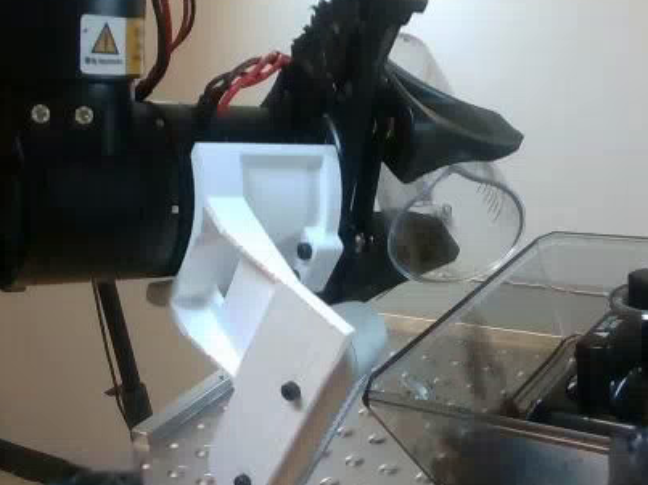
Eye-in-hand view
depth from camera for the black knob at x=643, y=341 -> About 391 mm
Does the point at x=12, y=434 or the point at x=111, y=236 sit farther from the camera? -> The point at x=12, y=434
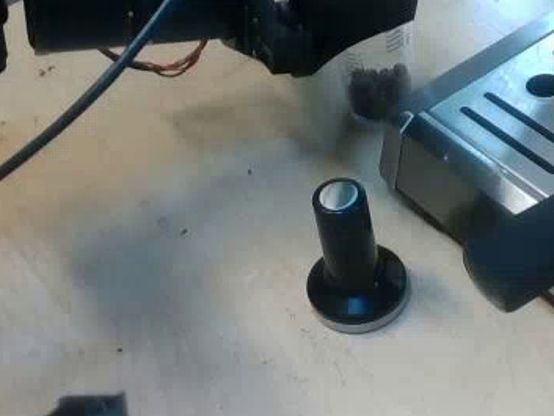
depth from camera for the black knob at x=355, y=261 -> About 444 mm
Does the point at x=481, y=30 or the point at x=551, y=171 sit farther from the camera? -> The point at x=481, y=30
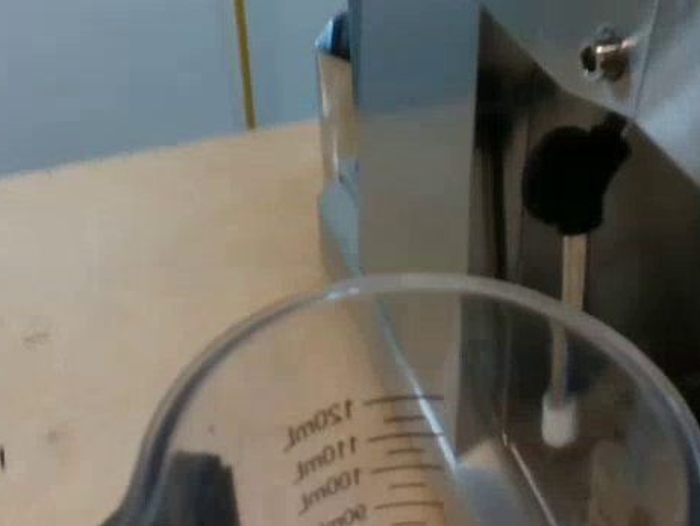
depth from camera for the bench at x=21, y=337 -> About 467 mm
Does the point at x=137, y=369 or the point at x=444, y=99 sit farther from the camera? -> The point at x=137, y=369
